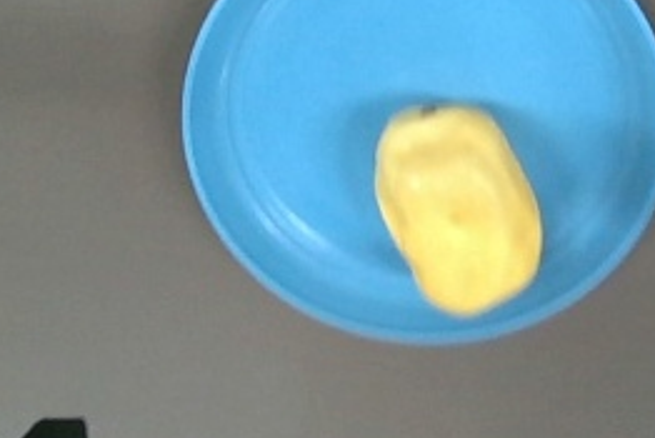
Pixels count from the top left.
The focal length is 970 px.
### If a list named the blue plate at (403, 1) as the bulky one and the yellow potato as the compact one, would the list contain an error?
no

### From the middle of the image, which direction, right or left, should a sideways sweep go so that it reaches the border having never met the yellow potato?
left

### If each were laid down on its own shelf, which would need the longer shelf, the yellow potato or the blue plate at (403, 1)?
the blue plate

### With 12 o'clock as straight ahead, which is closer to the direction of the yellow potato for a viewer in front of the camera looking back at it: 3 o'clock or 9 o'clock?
9 o'clock

